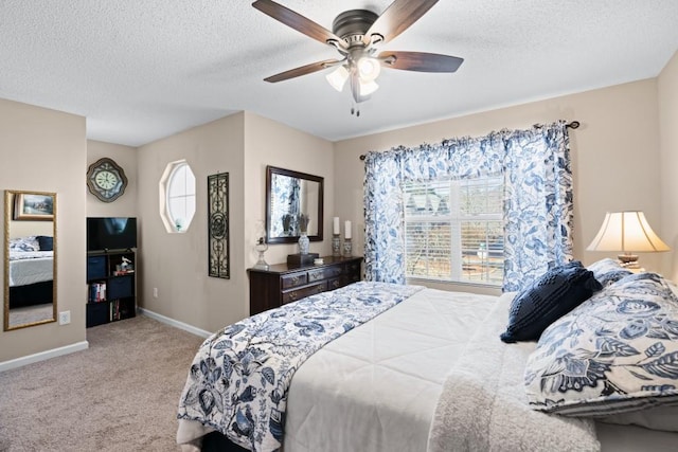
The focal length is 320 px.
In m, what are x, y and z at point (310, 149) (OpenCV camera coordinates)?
(-0.37, -1.01, 4.17)

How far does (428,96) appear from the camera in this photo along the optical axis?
3.04 m

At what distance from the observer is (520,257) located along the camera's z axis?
10.1ft

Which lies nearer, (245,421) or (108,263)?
(245,421)

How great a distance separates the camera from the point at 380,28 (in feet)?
5.22

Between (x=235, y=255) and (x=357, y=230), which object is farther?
(x=357, y=230)

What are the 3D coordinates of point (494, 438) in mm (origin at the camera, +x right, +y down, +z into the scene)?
(426, 584, 868)

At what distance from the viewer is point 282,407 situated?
1223 mm

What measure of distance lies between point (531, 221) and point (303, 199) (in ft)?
8.28

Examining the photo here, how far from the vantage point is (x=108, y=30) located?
196 centimetres

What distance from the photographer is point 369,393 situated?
1104 millimetres

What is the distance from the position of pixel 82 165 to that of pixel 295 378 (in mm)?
3632

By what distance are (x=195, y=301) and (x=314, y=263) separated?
5.05 feet

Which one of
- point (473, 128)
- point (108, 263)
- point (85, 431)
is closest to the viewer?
point (85, 431)

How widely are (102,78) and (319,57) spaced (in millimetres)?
1826

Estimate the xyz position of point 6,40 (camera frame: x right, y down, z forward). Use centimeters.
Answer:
(-216, -121, 206)

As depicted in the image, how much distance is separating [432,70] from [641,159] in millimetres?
2151

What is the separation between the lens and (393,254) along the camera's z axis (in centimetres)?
388

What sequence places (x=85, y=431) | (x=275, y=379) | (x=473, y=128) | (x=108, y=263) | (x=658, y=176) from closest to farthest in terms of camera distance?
1. (x=275, y=379)
2. (x=85, y=431)
3. (x=658, y=176)
4. (x=473, y=128)
5. (x=108, y=263)

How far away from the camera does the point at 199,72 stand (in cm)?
251

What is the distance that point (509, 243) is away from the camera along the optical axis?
124 inches

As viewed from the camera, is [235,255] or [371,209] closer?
[235,255]

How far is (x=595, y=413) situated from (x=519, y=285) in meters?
2.50
